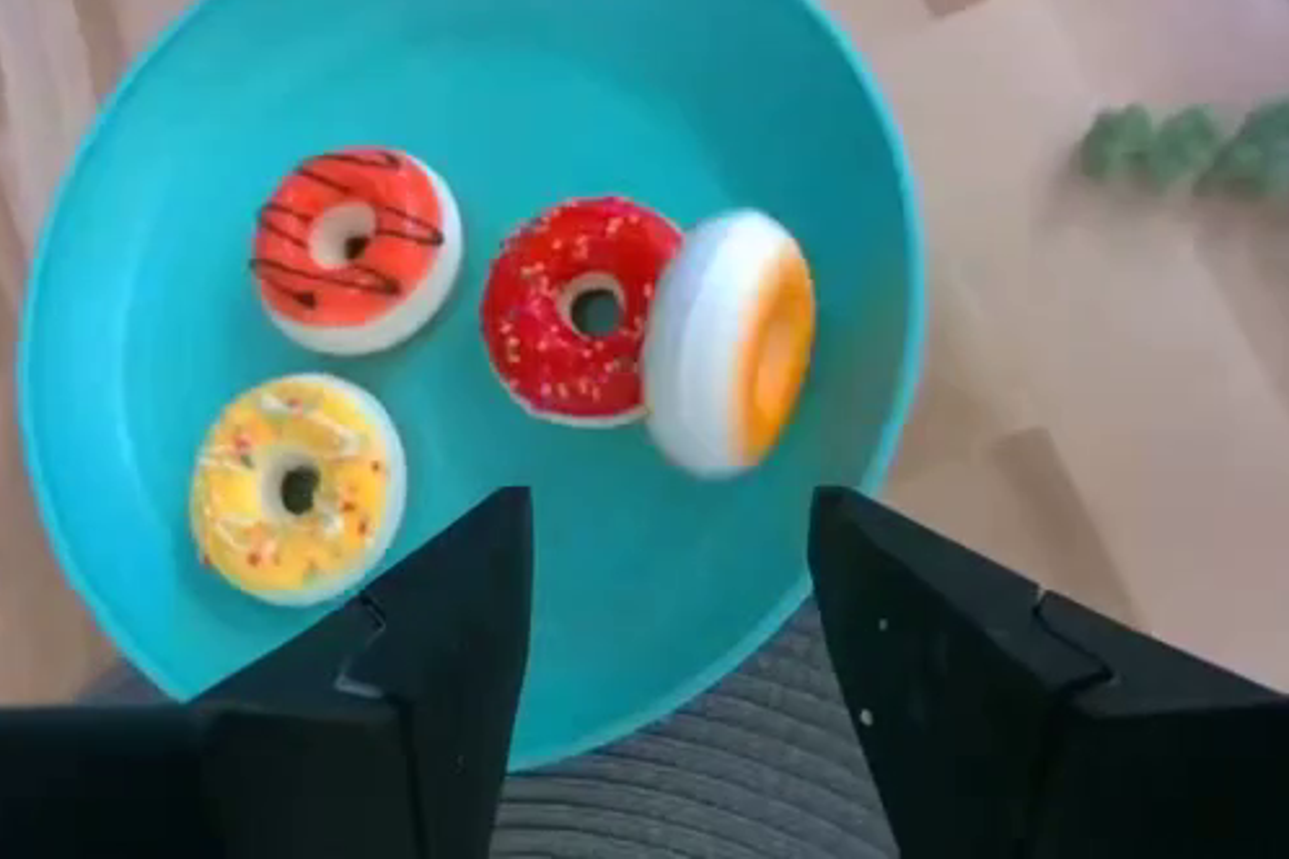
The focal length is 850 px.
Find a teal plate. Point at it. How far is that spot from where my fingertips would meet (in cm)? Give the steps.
Where the fingertips would meet: at (689, 531), depth ≈ 10.9 cm
Teal plate: at (148, 84), depth ≈ 20.3 cm
Forward = object depth − fingertip depth = 20.3 − 10.9 = 9.4 cm
Right of the fingertips ≈ -12.2 cm
Down from the fingertips ≈ -9.3 cm
Distance = √(forward² + right² + down²) = √(9.4² + (-12.2)² + (-9.3)²) = 18.0 cm
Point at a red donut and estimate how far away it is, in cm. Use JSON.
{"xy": [573, 309], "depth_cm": 18.0}
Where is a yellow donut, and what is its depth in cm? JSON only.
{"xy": [293, 487], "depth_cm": 18.6}
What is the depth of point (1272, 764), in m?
0.04
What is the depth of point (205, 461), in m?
0.18
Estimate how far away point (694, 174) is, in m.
0.20
